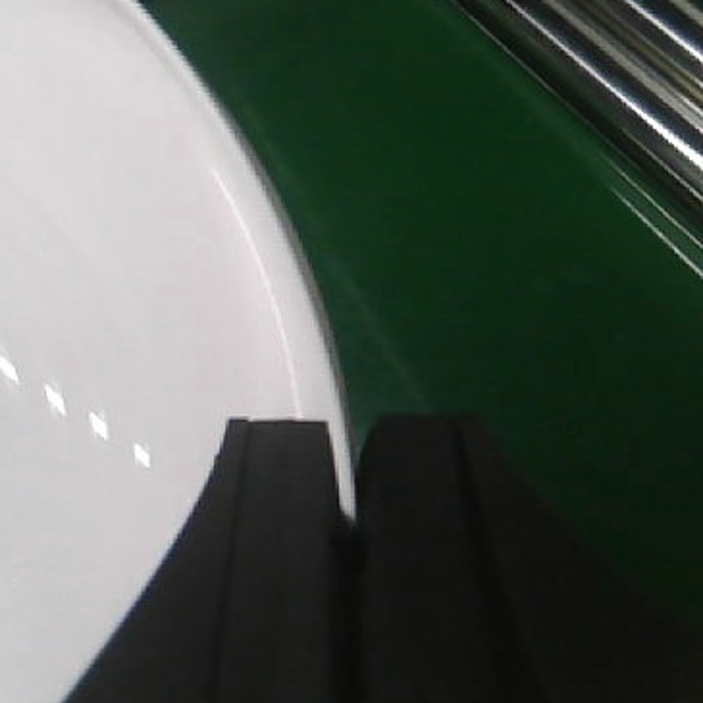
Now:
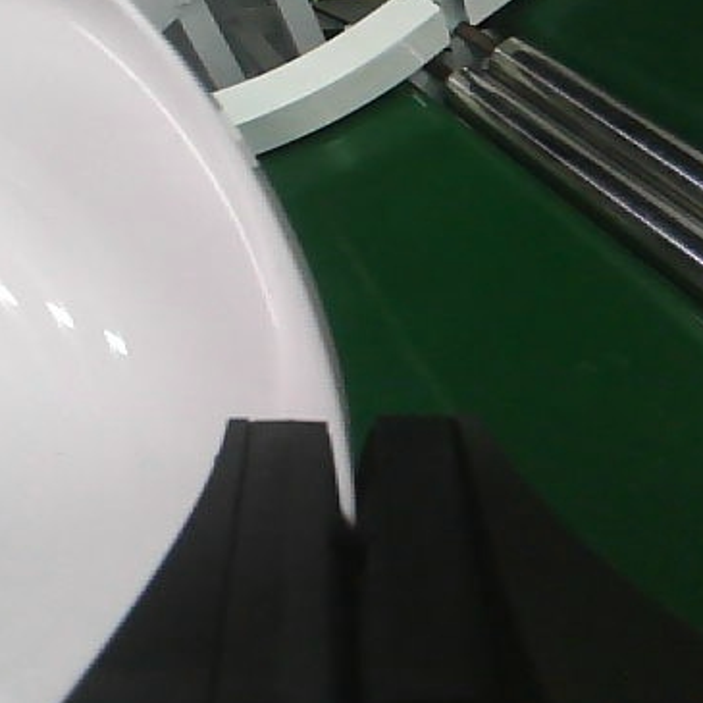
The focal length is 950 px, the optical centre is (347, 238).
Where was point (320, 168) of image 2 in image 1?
[220, 8]
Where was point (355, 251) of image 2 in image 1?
[263, 120]
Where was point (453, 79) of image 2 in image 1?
out of view
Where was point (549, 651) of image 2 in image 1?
on the gripper
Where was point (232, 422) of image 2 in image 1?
on the gripper
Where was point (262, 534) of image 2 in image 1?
on the gripper
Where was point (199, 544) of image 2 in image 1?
on the gripper
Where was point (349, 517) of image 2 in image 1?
on the gripper
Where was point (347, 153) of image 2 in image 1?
out of view
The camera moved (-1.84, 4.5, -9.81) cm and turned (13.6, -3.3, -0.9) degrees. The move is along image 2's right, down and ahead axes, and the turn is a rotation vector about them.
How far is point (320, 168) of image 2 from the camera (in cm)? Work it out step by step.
Match in image 1: (220, 8)
Lens distortion: small
Corrected for the turn = (220, 8) rotated by (-13.6, 3.3, 0.9) degrees = (280, 237)
Disparity in y = 237 - 168 = 69 px
Pixels from centre = 237 - 238 = -1 px
Depth = (focal length * move down - pixels from centre * move ahead) / disparity = (950 * 4.5 - (-1) * (-9.81)) / 69 = (4275 - 9.81) / 69 = 4265.19 / 69 = 61.8 cm
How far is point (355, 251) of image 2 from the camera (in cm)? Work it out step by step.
Match in image 1: (263, 120)
Lens distortion: small
Corrected for the turn = (263, 120) rotated by (-13.6, 3.3, 0.9) degrees = (318, 346)
Disparity in y = 346 - 251 = 95 px
Pixels from centre = 346 - 238 = 108 px
Depth = (focal length * move down - pixels from centre * move ahead) / disparity = (950 * 4.5 - 108 * (-9.81)) / 95 = (4275 - (-1059.48)) / 95 = 5334.48 / 95 = 56.2 cm
